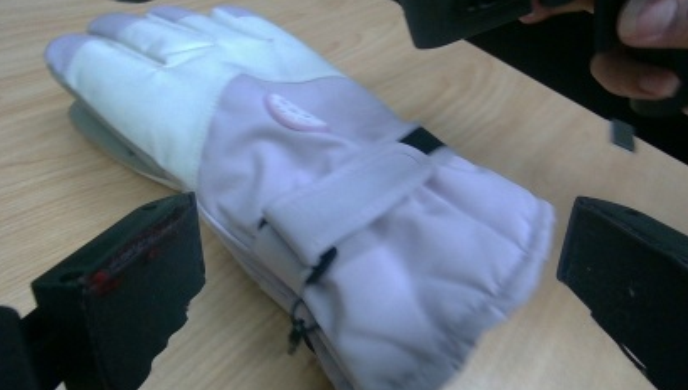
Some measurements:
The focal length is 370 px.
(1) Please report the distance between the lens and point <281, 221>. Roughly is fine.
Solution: Roughly 0.13 metres.
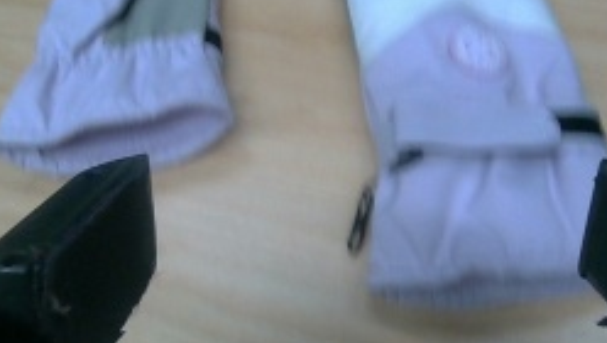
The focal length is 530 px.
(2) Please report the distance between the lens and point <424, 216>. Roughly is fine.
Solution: Roughly 0.21 metres.
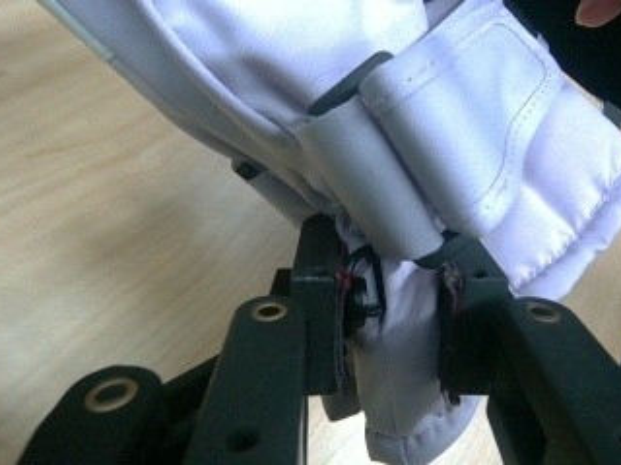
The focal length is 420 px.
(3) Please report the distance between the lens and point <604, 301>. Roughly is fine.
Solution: Roughly 0.29 metres.
